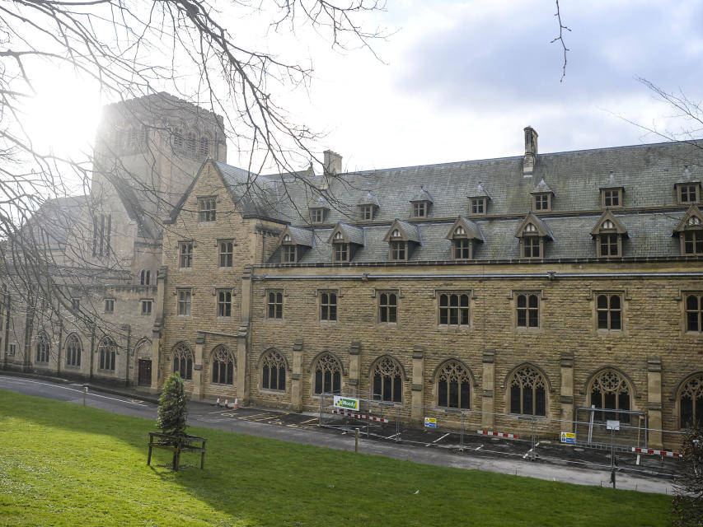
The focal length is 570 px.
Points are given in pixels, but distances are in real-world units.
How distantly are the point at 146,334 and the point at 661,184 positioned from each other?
33.5 m

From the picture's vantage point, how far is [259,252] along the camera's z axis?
34.6m

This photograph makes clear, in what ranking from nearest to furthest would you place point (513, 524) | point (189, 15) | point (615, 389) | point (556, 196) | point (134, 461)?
point (189, 15)
point (513, 524)
point (134, 461)
point (615, 389)
point (556, 196)

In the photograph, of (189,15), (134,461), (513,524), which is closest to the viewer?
(189,15)

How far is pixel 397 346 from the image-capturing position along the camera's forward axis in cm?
2949

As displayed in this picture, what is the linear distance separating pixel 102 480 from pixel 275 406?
67.6 feet

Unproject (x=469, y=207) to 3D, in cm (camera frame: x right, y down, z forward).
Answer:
(680, -325, 3259)

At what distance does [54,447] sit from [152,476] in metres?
3.57

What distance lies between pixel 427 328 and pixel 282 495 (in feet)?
54.3

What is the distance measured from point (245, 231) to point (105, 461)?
21273mm

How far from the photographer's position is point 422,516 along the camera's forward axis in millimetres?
12591

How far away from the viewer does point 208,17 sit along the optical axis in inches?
241

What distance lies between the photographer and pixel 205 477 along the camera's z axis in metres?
14.3

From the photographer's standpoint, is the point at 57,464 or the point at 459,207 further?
the point at 459,207

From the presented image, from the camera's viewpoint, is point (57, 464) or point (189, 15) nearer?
point (189, 15)

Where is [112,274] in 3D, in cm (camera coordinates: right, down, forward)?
(-1979, 93, 4780)

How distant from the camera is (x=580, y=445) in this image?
24431 mm

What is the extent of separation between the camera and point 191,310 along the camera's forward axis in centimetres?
3635

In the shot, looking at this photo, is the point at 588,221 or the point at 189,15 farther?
the point at 588,221

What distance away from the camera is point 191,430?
22226 millimetres

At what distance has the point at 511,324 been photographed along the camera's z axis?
27017mm

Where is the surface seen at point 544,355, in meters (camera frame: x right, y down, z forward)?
(8.96, 4.27, 26.16)

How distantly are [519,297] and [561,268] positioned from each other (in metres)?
2.39
